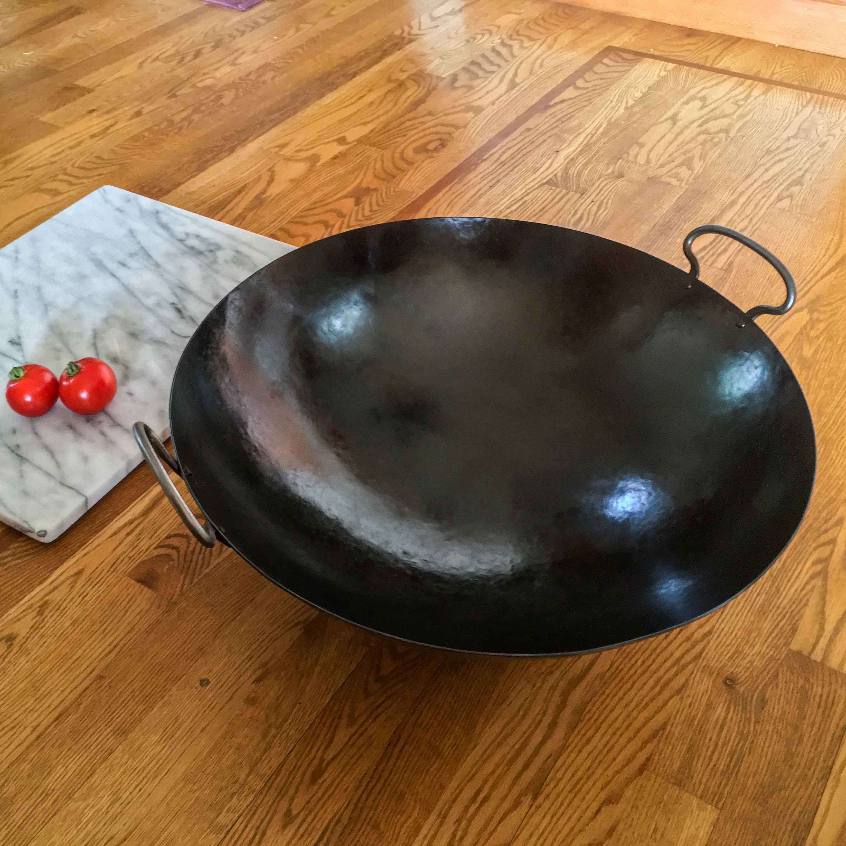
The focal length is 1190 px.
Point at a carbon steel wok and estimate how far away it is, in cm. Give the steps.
Location: (491, 436)
Endpoints: (140, 425), (810, 461)
Size in pixels = sqrt((810 - 140)^2 + (461 - 425)^2) = 671 px
Actual size ≈ 55.2 cm
Depth = focal length * actual size / size in pixels = 1190 * 55.2 / 671 = 97.9 cm
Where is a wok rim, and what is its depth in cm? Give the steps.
Location: (482, 651)
Endpoints: (167, 418), (812, 494)
Size in pixels = sqrt((812 - 167)^2 + (494 - 418)^2) = 649 px
Actual size ≈ 41.9 cm
Depth = focal length * actual size / size in pixels = 1190 * 41.9 / 649 = 76.8 cm
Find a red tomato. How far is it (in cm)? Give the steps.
Location: (87, 386)
Endpoints: (60, 396), (115, 376)
Size in pixels = sqrt((115 - 60)^2 + (396 - 376)^2) = 59 px
Actual size ≈ 5.4 cm
Depth = focal length * actual size / size in pixels = 1190 * 5.4 / 59 = 108.9 cm
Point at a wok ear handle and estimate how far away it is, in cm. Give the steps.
Location: (167, 483)
Endpoints: (136, 423), (208, 545)
Size in pixels = sqrt((208 - 136)^2 + (545 - 423)^2) = 142 px
Actual size ≈ 9.9 cm
Depth = focal length * actual size / size in pixels = 1190 * 9.9 / 142 = 83.0 cm
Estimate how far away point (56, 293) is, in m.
1.270
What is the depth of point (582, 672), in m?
0.925
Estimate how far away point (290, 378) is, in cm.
100.8
